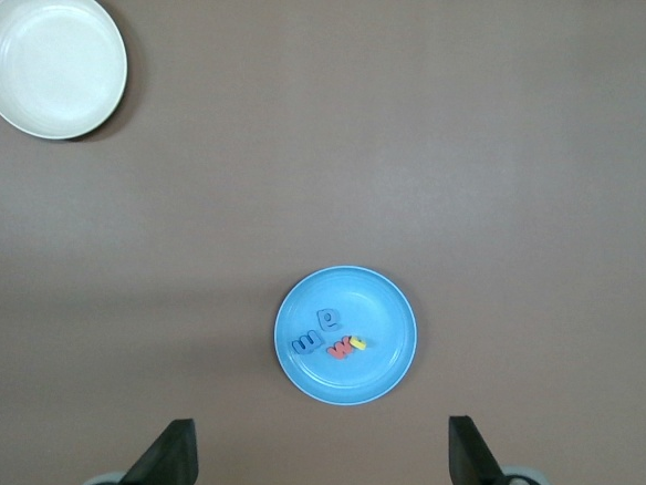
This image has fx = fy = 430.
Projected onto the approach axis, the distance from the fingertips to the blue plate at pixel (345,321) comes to 44.4 cm.
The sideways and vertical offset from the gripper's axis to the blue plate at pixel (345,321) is 0.6 cm to the right and 6.9 cm down.
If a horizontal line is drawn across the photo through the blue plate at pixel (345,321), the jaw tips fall below it.
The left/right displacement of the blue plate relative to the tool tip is 0.6 cm to the right.
